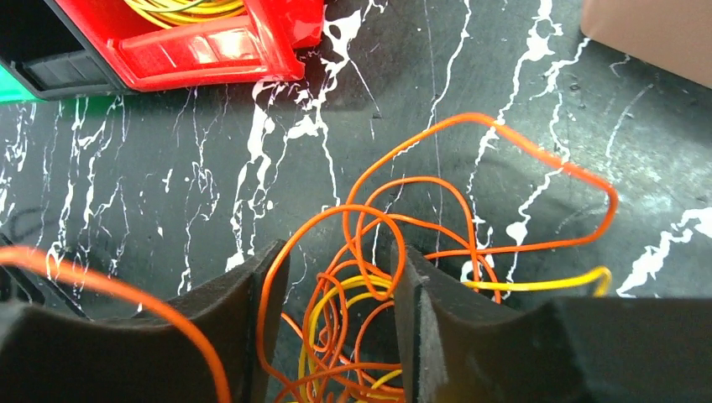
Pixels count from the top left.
How far is the surface at x=502, y=283 from where the picture was taken?
Answer: 13.9 centimetres
Between the surface at x=566, y=48 and the surface at x=207, y=79, what's the distance?
Answer: 15.8 centimetres
How far off is the surface at x=520, y=290 from whoever took this picture?
Answer: 13.4 centimetres
